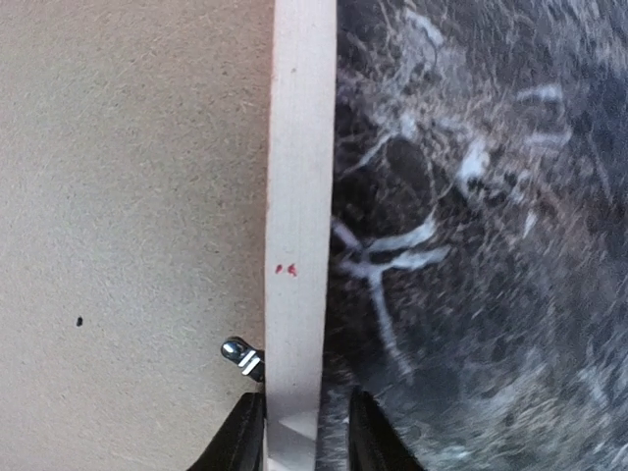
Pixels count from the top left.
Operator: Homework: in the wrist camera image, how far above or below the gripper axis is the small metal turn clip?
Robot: up: 15 millimeters
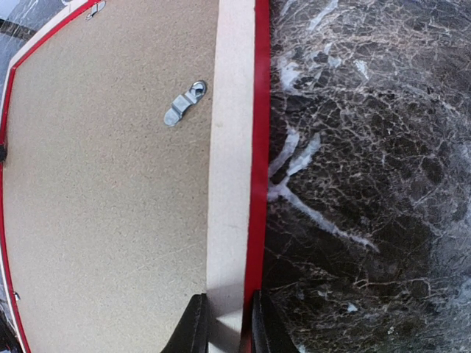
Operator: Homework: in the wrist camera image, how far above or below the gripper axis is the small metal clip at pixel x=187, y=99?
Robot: up: 72 millimeters
